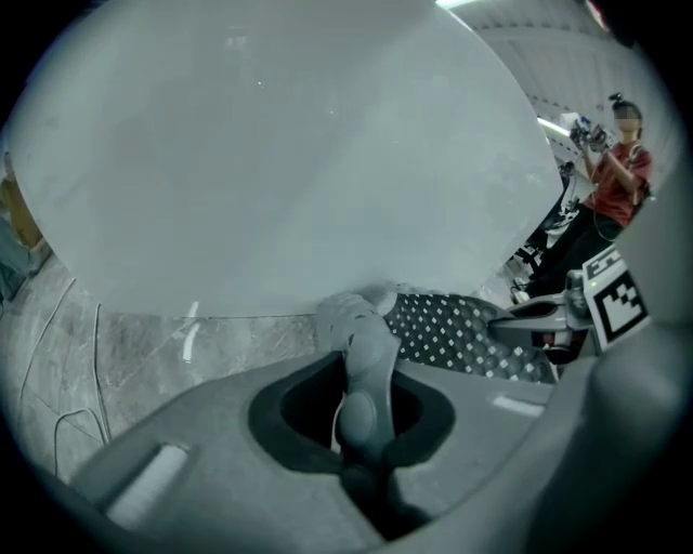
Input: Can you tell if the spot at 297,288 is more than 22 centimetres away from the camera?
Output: Yep.
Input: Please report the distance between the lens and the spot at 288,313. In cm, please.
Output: Approx. 37.3 centimetres.
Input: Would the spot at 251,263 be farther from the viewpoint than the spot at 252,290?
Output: Nope.
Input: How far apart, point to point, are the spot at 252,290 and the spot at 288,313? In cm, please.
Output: Approx. 11.4 centimetres.
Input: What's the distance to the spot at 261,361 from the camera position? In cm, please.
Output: Approx. 29.4 centimetres.
